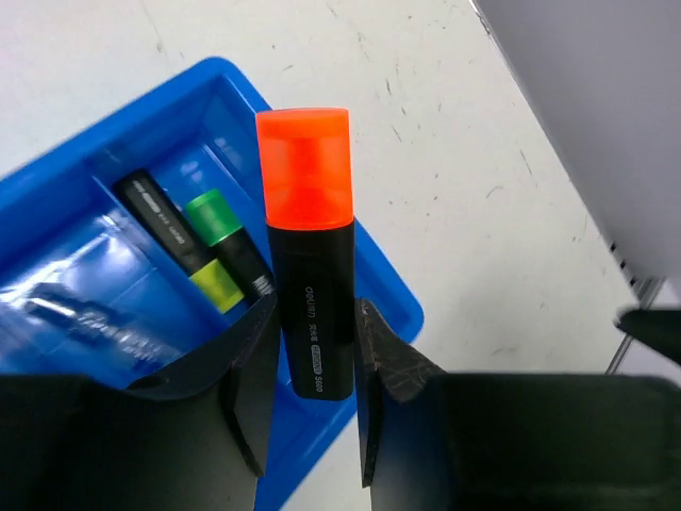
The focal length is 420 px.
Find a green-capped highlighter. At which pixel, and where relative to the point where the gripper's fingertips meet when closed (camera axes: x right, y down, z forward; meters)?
(217, 217), offset (-0.070, -0.044, 0.125)

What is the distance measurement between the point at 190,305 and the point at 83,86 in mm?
153

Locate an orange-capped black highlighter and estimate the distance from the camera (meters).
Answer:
(309,278), 0.129 meters

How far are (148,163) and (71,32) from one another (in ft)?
0.309

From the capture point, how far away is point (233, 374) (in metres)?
0.080

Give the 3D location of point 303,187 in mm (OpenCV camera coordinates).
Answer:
(-8, -20, 117)

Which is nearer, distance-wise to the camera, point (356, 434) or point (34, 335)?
point (356, 434)

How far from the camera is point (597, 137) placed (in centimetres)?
49.8

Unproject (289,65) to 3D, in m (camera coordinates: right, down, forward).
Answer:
(-0.034, -0.155, 0.333)

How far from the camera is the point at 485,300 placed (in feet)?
1.332

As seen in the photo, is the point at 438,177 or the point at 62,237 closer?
the point at 62,237

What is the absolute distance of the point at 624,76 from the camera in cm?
44.2

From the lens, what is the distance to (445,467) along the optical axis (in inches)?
1.17

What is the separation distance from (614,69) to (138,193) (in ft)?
1.609

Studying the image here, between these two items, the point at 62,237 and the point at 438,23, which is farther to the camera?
the point at 438,23

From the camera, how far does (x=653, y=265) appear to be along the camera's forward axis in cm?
55.6

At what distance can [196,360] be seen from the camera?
84 mm

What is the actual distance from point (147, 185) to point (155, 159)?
0.074 ft

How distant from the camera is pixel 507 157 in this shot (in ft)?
1.449
